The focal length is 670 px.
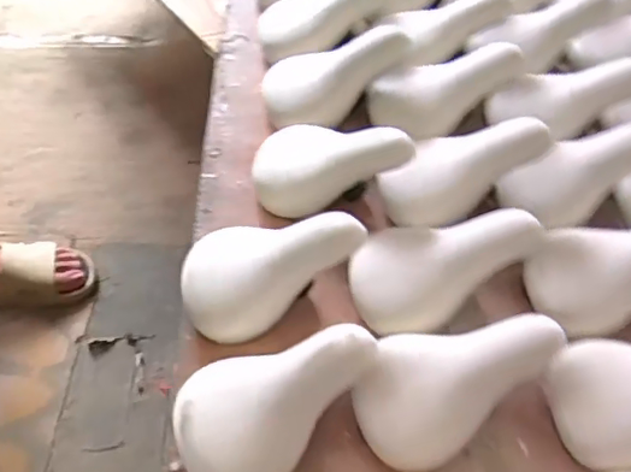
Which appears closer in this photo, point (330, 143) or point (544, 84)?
point (330, 143)

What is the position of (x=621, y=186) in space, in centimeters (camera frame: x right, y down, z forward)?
(36.7, -6.0, 80.2)

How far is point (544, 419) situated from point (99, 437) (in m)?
0.721

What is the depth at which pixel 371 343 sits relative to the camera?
0.560 meters

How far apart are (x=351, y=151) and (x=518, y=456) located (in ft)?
1.126

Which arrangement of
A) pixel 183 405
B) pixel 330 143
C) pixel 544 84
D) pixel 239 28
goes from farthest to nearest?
pixel 239 28 → pixel 544 84 → pixel 330 143 → pixel 183 405

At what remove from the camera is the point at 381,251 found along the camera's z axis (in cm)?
69.6

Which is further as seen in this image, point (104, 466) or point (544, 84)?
point (104, 466)

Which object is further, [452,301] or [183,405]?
[452,301]

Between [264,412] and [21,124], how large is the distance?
4.103 ft

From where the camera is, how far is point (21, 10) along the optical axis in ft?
5.371

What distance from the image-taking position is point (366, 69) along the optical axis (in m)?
0.814

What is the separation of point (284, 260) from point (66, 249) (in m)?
0.749

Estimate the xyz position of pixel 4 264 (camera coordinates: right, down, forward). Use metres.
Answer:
(-0.531, 0.048, 1.142)

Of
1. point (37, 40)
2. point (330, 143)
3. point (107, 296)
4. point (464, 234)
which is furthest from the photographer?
point (37, 40)

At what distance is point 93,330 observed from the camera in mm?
1166

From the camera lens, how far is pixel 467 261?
667 millimetres

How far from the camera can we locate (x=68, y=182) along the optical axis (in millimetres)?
1385

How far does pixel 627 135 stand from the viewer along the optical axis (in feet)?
2.351

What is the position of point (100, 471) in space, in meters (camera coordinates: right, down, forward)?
(-0.332, 0.363, 1.034)

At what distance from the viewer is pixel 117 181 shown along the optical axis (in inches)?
55.80

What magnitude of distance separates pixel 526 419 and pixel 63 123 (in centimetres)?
118.5

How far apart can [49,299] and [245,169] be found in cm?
55.3
